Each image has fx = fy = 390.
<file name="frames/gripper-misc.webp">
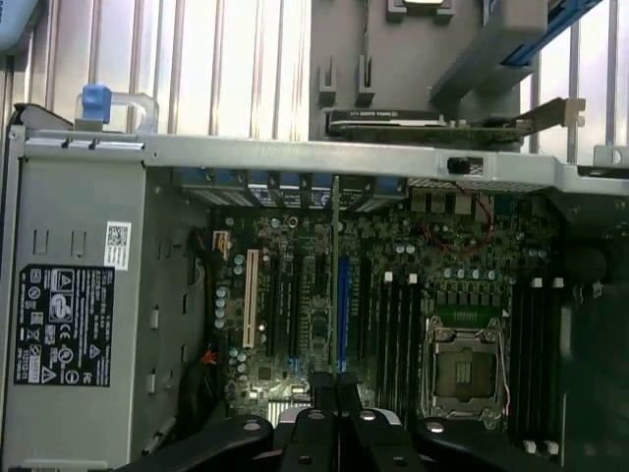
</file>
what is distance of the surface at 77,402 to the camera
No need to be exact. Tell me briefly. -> Approximately 20 cm.
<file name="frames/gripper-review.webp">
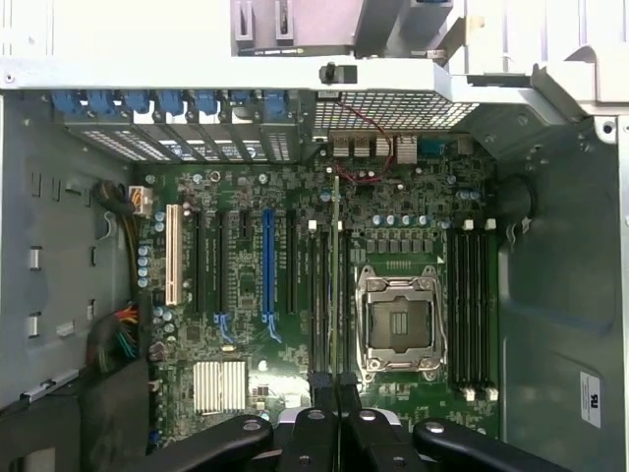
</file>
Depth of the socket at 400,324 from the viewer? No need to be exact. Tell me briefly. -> Close to 34 cm.
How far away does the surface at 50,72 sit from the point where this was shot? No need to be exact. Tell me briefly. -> I'd say 19 cm.
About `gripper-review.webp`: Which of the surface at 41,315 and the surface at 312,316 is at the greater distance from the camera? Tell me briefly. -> The more distant is the surface at 312,316.
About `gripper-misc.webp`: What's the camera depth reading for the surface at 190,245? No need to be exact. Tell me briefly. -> Close to 29 cm.
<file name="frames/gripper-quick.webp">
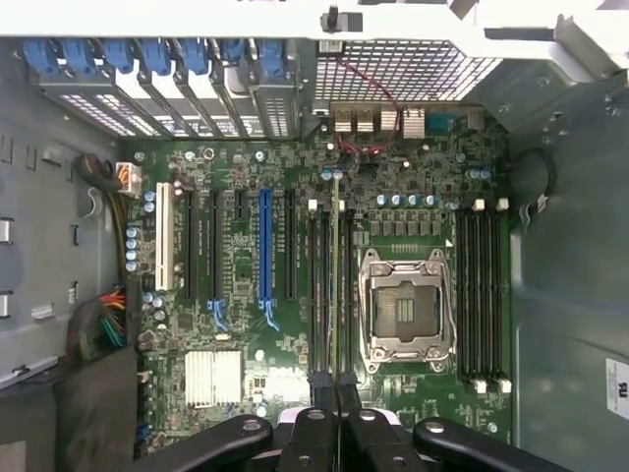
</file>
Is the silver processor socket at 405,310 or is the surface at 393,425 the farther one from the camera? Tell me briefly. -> The silver processor socket at 405,310.
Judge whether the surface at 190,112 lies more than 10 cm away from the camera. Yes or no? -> Yes
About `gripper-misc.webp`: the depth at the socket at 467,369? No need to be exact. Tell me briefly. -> The socket at 467,369 sits about 35 cm away.
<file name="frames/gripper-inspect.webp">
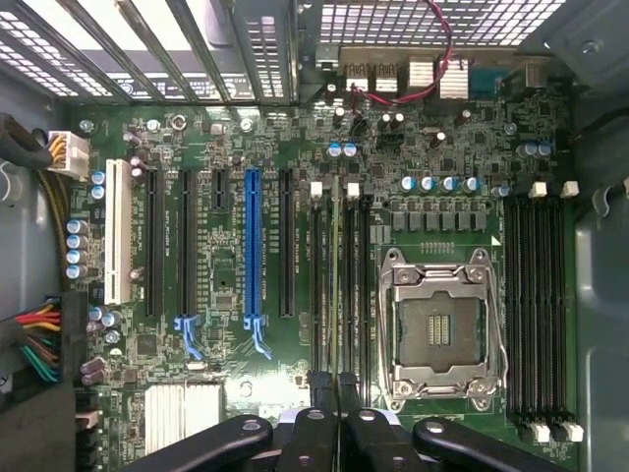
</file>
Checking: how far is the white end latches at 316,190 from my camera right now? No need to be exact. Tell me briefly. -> About 23 cm from the camera.
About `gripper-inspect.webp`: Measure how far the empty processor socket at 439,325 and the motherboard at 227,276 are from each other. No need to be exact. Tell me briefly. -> 14 cm or so.
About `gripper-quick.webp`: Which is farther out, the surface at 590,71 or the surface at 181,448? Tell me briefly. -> The surface at 590,71, it's more distant.
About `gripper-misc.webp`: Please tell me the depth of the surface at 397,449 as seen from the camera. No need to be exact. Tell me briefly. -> I'd say 9 cm.
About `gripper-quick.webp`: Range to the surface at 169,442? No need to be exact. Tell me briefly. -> Roughly 32 cm.
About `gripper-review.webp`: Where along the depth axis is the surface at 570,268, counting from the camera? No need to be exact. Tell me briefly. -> Looks like 25 cm.
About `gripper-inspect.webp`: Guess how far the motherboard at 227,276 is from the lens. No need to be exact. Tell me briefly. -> That's 24 cm.
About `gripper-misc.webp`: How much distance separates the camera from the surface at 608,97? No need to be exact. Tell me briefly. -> Depth: 39 cm.
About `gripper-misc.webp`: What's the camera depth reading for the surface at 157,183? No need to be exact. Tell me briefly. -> 22 cm from the camera.
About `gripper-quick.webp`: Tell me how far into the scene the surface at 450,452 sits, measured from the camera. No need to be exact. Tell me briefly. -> It's 9 cm away.
